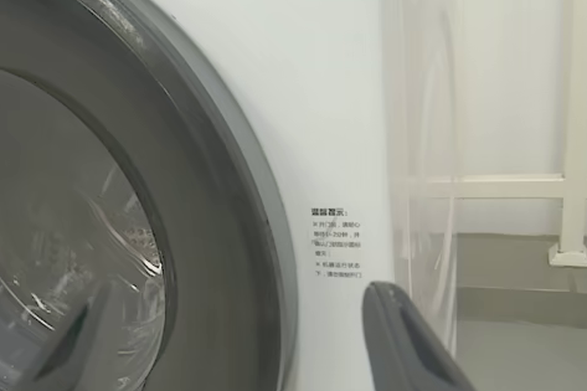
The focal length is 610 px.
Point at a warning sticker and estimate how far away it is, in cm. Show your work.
Position in the image: (339, 235)
Edges: (336, 206), (338, 277)
Span in the image = sqrt((338 - 336)^2 + (277 - 206)^2) = 71 px
Actual span ≈ 4.4 cm
Depth = focal length * actual span / span in the image = 610 * 4.4 / 71 = 37.8 cm
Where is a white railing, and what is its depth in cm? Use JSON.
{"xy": [576, 185], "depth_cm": 99.5}
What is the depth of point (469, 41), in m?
1.016
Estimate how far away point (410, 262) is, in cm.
38.3
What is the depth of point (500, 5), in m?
0.981
